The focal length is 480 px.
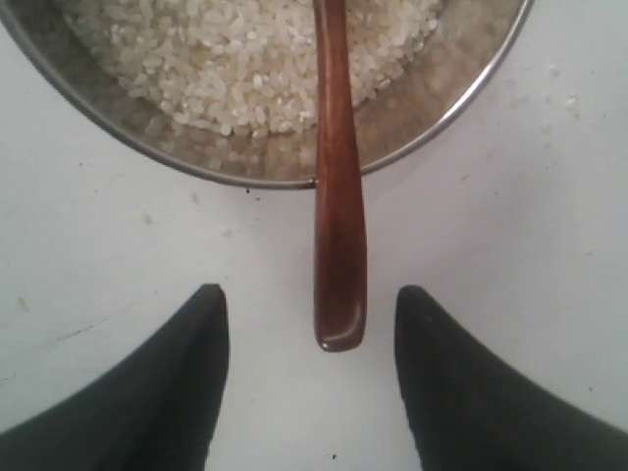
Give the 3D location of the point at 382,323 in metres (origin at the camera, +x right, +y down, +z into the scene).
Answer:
(0.034, 0.054, 0.240)

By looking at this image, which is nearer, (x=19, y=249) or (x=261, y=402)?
(x=19, y=249)

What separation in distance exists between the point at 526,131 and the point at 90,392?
217mm

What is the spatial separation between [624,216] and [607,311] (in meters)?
0.061

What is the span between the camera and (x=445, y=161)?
0.223 meters

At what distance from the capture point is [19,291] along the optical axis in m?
0.185

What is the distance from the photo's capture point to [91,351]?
19.9cm

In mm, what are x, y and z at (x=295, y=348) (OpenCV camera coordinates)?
(-8, 64, 229)

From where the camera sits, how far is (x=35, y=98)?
16.7 centimetres

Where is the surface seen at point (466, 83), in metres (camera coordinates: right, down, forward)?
(0.045, -0.038, 0.144)

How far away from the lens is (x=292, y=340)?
0.227 metres

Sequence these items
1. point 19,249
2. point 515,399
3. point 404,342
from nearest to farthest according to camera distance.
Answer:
point 515,399 < point 404,342 < point 19,249

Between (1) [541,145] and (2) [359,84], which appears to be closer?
(2) [359,84]

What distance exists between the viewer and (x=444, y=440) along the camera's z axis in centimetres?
8.6

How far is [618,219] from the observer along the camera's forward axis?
0.268 metres

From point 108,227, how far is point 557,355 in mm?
259

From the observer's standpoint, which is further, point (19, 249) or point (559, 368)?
point (559, 368)

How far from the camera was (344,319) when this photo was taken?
146 millimetres

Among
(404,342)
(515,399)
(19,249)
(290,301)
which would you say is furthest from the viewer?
(290,301)

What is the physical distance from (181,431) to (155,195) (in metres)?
0.119

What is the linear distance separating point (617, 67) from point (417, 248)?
13.0cm

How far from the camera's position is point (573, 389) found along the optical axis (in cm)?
30.5

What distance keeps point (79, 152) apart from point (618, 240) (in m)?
0.276
